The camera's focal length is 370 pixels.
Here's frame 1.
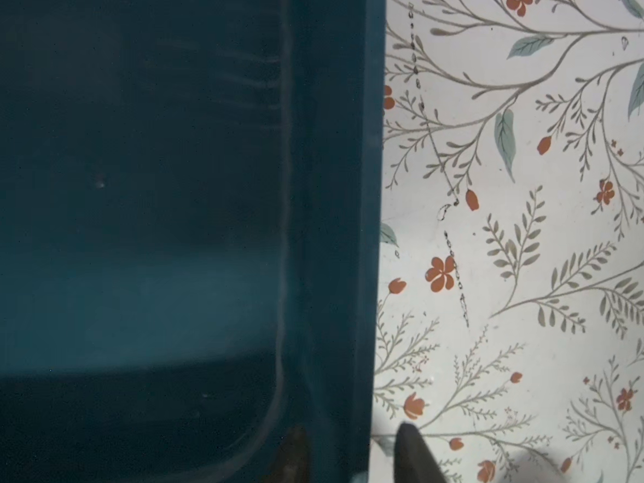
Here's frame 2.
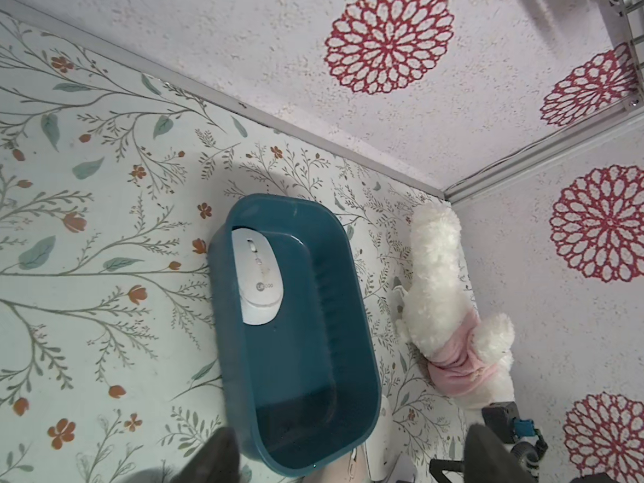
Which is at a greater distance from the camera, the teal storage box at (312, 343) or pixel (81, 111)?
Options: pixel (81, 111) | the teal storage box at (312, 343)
the teal storage box at (312, 343)

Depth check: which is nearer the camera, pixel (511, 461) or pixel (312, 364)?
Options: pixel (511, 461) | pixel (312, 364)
pixel (511, 461)

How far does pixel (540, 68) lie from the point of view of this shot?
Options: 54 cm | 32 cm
54 cm

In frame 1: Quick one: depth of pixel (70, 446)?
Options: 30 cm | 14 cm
14 cm

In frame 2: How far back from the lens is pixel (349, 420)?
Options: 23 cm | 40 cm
40 cm

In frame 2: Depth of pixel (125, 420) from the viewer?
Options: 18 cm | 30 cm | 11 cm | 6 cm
30 cm

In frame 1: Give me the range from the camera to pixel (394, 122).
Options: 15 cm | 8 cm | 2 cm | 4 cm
15 cm

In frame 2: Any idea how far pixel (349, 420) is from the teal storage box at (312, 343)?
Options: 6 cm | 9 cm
9 cm

